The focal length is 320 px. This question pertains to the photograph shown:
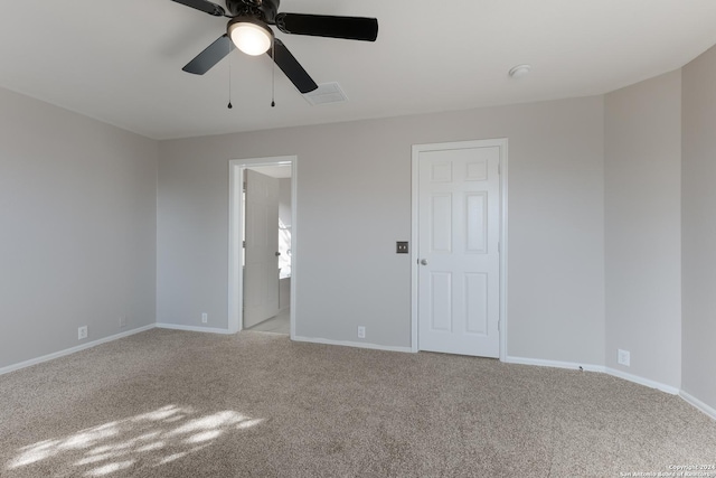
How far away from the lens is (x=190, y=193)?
3.98 metres

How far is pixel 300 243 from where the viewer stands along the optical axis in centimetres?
358

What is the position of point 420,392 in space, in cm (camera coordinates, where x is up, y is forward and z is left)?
(-116, 241, -47)

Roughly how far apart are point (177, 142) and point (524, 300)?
436 cm

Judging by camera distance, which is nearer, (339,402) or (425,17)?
(425,17)

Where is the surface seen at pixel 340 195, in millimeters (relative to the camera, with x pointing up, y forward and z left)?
(474, 3463, 188)

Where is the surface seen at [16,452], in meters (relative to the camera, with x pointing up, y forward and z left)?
(-1.16, 1.73, 1.85)

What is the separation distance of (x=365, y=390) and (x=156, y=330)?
296cm

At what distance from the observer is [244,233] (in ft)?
13.2

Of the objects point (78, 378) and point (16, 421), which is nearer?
point (16, 421)

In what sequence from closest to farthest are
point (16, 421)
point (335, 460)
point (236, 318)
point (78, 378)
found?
point (335, 460) → point (16, 421) → point (78, 378) → point (236, 318)

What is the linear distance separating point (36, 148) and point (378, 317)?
11.8 feet

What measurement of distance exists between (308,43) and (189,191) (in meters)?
2.69

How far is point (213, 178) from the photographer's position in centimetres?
390

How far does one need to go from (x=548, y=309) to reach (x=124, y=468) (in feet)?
10.6

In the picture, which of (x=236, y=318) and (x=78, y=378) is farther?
(x=236, y=318)

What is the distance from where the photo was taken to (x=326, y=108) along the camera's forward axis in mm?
3119

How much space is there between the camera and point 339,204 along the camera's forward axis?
136 inches

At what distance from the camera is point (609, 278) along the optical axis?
2.73 meters

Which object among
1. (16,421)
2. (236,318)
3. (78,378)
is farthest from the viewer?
(236,318)

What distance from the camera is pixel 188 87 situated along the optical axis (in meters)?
2.71

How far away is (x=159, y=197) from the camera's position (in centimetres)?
412

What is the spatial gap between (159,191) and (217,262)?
4.13 feet
